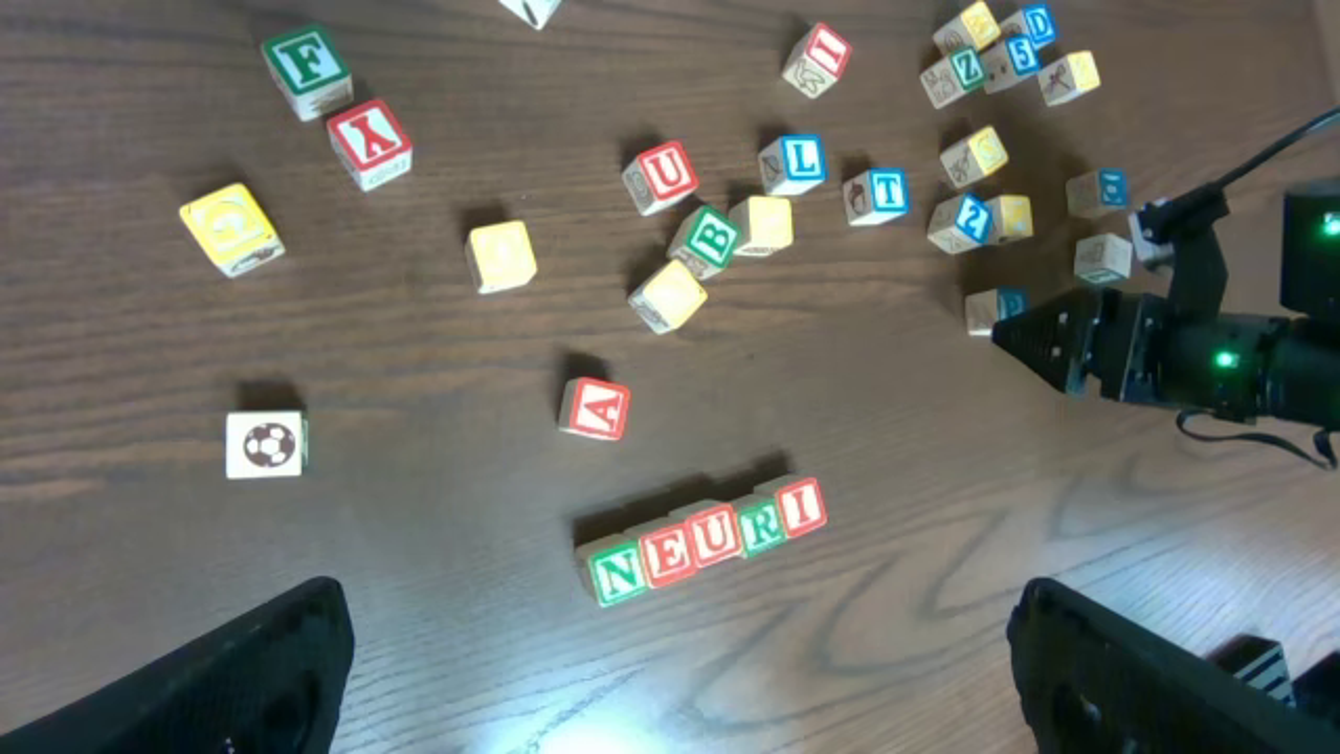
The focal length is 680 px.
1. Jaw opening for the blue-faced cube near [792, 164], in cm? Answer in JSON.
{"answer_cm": 4.2}
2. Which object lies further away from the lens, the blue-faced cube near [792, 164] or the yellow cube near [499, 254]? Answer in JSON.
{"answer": "blue-faced cube"}
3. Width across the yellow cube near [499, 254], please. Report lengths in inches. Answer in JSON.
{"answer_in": 1.3}
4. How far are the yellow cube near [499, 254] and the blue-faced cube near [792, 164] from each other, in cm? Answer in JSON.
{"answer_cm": 19.7}
